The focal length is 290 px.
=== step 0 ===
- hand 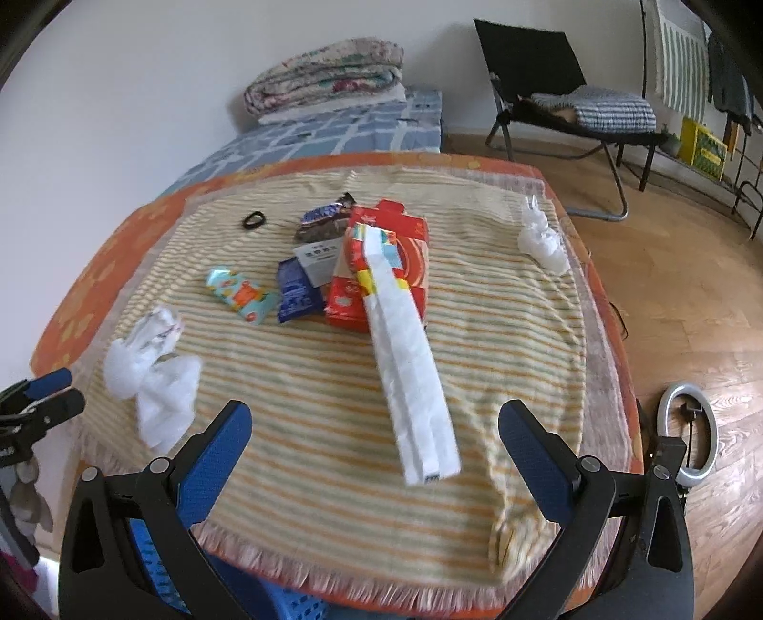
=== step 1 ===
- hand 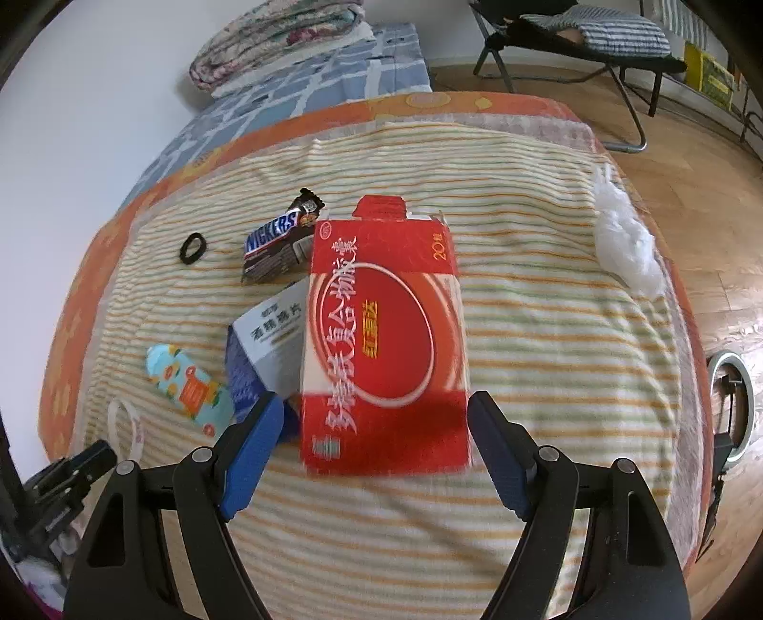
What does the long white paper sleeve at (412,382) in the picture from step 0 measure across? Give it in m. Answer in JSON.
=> {"estimate_m": 0.037}
